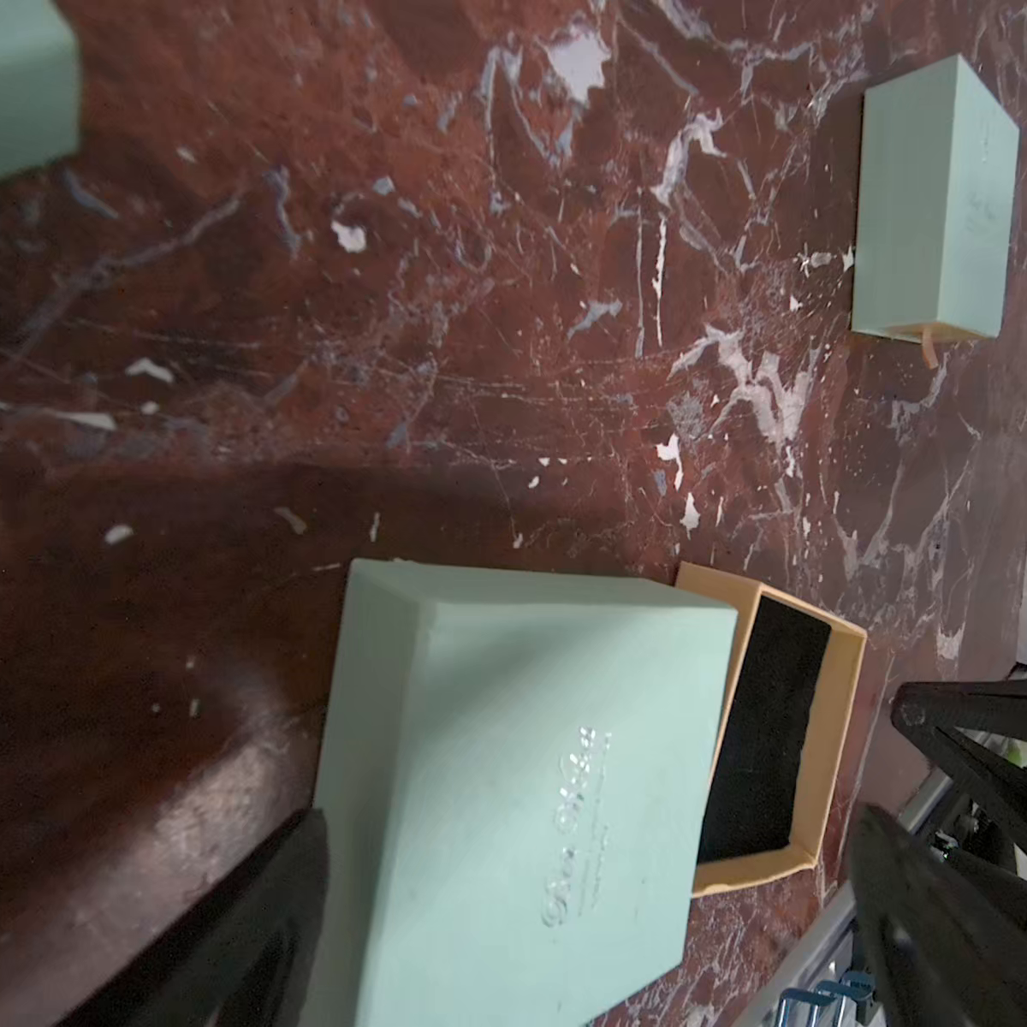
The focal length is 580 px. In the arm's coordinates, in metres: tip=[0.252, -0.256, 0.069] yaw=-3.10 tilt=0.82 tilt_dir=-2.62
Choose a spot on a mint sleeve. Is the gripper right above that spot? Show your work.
Mint sleeve: at (525, 783)
Going straight down, the gripper lands at: (513, 783)
Gap right in the picture ≈ 0.002 m
Gap up in the picture ≈ -0.001 m
Picture right, in the arm's axes = (cos(yaw), sin(yaw)) = (cos(-3.10), sin(-3.10)) = (-0.999, -0.042)
Picture up, in the arm's axes = (-sin(yaw), cos(yaw)) = (0.042, -0.999)
Move = gap right × picture right + gap up × picture up = 0.002 × (-0.999, -0.042) + (-0.001) × (0.042, -0.999) = (-0.002, 0.001) m
Target = tip + move = (0.252, -0.256) + (-0.002, 0.001) = (0.250, -0.255) m
Length of the move = √((-0.002)² + 0.001²) = 0.002 m
Lined up (within 0.02 m)? 0.002 < 0.02, so yes
